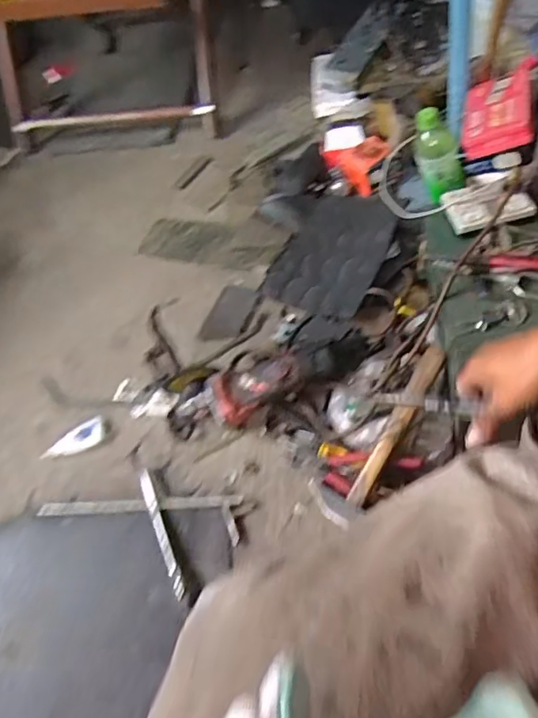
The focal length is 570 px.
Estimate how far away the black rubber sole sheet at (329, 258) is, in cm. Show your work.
Edge pixels: (373, 197), (310, 315)
Actual size ≈ 23.5 cm
Size in pixels = √((373 − 310)² + (315 − 197)²) = 134 px
Distance = focal length × actual size / size in pixels = 570 × 23.5 / 134 = 100.0 cm
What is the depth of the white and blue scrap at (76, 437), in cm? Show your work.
Edge pixels: (41, 457), (108, 424)
Actual size ≈ 11.1 cm
Size in pixels = √((108 − 41)² + (457 − 424)²) = 75 px
Distance = focal length × actual size / size in pixels = 570 × 11.1 / 75 = 84.4 cm
